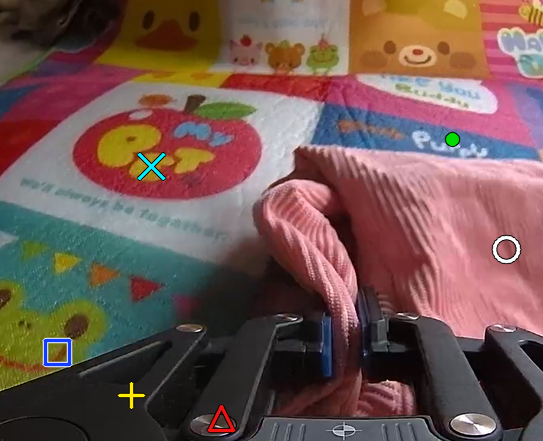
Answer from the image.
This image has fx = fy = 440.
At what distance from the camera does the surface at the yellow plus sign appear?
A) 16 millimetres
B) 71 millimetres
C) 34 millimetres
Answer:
B
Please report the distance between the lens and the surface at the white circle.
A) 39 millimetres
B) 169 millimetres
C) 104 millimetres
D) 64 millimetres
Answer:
B
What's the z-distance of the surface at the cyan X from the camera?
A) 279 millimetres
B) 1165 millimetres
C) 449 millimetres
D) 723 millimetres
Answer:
A
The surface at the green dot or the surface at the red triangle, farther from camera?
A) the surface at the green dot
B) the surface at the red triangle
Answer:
A
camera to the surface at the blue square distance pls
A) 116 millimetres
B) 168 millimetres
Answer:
B
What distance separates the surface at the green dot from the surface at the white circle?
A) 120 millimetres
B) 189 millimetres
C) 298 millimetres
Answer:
B
